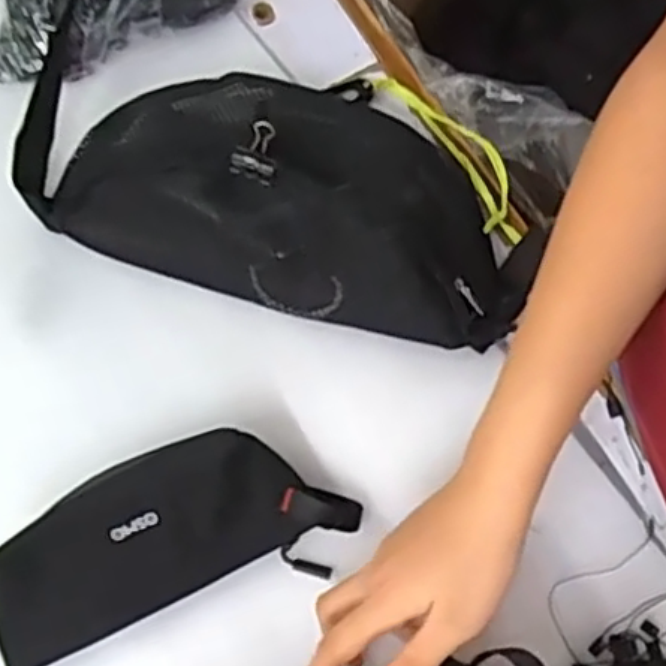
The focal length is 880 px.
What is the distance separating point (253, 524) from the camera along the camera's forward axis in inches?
19.99

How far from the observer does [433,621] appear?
42.8 centimetres

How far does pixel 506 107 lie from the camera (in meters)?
0.82

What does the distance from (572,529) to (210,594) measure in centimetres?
22.1

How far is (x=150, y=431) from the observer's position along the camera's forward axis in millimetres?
555

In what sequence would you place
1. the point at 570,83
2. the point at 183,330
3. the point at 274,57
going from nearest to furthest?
the point at 183,330, the point at 274,57, the point at 570,83

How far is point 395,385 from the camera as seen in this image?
553mm

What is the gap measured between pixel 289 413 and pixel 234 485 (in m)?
0.07

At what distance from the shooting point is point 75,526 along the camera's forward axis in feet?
1.59

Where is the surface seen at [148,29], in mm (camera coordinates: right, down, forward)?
(-127, -209, 613)

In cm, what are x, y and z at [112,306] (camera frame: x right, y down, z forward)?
(-14.0, -1.7, 56.5)

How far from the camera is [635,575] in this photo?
520 millimetres

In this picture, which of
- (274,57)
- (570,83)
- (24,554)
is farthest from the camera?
(570,83)

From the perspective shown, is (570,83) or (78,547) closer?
(78,547)

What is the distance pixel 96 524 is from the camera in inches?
19.20

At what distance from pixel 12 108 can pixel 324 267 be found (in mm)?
253

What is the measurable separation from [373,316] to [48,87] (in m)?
0.27

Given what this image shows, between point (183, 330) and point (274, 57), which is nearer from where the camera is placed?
point (183, 330)

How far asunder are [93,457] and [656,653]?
359 millimetres

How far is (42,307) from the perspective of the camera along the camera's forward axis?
22.70 inches

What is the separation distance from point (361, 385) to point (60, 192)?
0.752 ft

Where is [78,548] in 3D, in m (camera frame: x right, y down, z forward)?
(-0.140, 0.119, 0.485)
